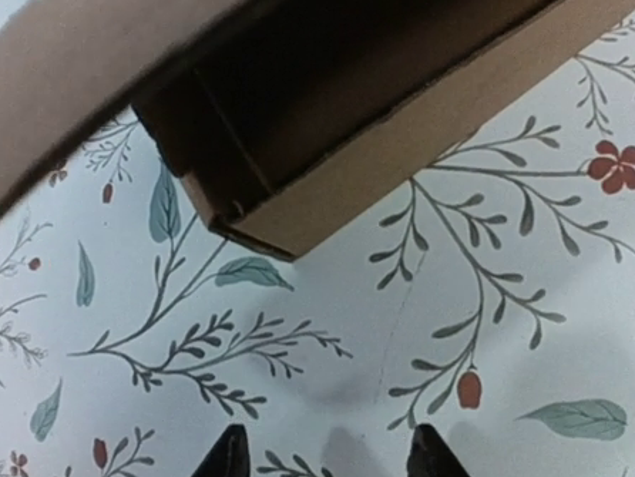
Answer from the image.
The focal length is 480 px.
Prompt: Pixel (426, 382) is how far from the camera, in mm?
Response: 130mm.

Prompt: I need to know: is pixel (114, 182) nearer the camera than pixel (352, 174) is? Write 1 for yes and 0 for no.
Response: 0

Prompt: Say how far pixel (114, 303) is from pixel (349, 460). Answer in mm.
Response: 100mm.

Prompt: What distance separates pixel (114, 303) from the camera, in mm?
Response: 169mm.

